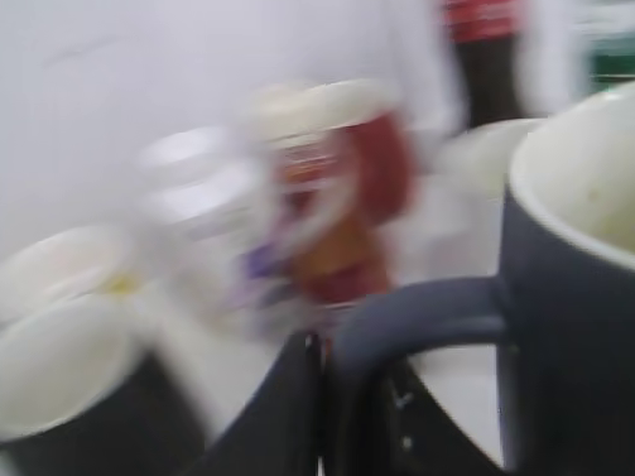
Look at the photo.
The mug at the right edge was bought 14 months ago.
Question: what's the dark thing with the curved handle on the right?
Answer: A mug

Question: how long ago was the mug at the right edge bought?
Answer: It was bought 14 months ago.

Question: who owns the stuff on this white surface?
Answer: Can't tell who owns it from a photo.

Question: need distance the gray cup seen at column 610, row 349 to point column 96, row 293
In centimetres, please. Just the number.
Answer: 28.0

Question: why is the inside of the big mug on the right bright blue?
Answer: It isn't blue, the inside is whitish.

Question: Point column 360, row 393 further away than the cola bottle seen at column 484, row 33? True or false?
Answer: False

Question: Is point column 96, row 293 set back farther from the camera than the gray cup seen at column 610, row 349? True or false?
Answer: True

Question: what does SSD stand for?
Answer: Solid-state drive

